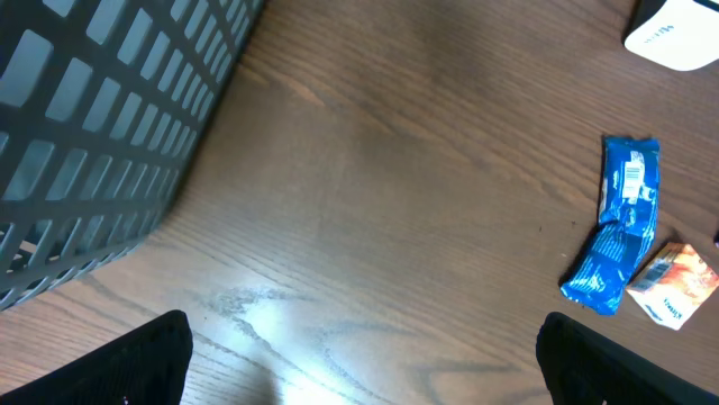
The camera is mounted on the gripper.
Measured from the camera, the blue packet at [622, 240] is 37.0 centimetres away.
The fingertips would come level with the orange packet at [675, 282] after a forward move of 22.1 centimetres.
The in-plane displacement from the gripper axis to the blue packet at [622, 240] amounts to 26.8 centimetres right and 12.5 centimetres down.
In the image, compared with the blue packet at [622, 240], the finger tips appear lower.
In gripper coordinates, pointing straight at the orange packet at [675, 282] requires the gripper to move down.
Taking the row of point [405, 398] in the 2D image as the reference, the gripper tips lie above it.
